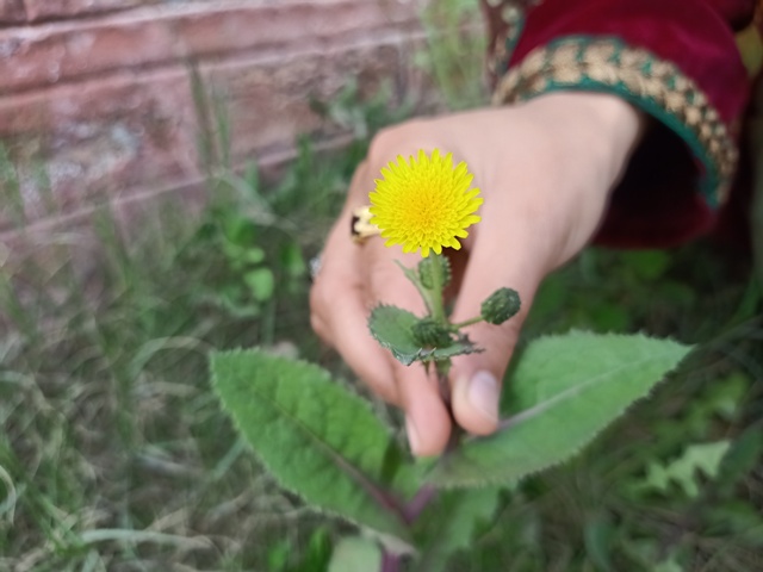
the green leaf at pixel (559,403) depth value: 0.481 meters.
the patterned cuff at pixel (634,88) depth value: 0.553 meters.
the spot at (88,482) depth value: 0.583 meters.
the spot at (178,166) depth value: 0.747 meters.
